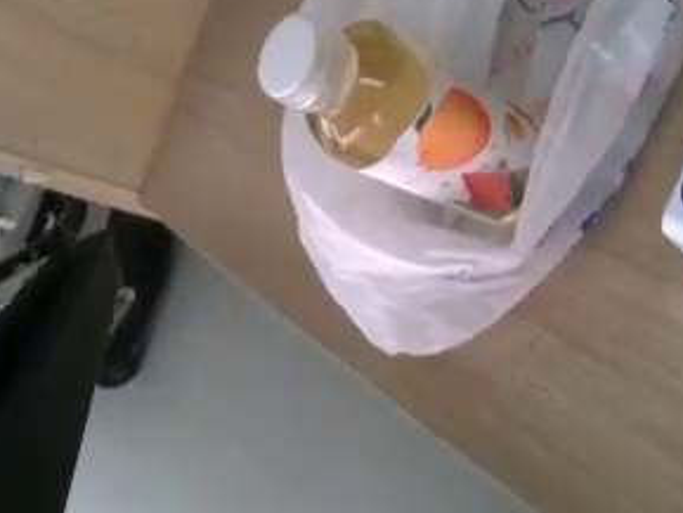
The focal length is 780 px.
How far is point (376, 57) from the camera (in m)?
0.348
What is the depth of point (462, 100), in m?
0.378
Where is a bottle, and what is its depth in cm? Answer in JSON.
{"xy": [436, 138], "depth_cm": 37.0}
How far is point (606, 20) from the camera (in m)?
0.345
